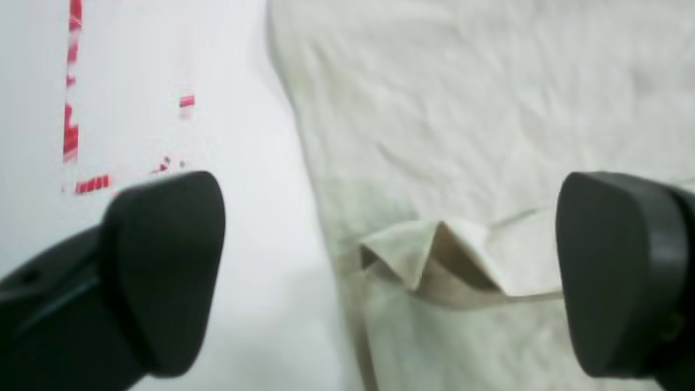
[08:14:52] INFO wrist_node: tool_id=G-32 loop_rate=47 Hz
(1) Please report the distance between the lens and point (x=158, y=10). (in cm)
Solution: 32.1 cm.
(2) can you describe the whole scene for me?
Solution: a pale greyish-green piece of fabric lies on a white surface, with a bit of it folded up near the middle. two dark gripper fingers reach in from the left and right sides. there are some broken red marks on the white surface at the upper left.
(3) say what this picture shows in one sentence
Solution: a close-up of pale, wrinkled fabric on a white surface between two dark gripper fingers.
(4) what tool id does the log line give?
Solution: the tool id is G-32.
(5) From the camera's viewpoint, is point (x=50, y=204) closer in than the point @ (x=437, y=259)?
Solution: No.
(6) How far does the camera sit from point (x=341, y=339) in cm?
Solution: 19.7 cm.
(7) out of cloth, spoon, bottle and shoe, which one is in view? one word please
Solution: cloth
(8) What's the depth of point (x=624, y=117) in this frame in cm?
Solution: 19.4 cm.
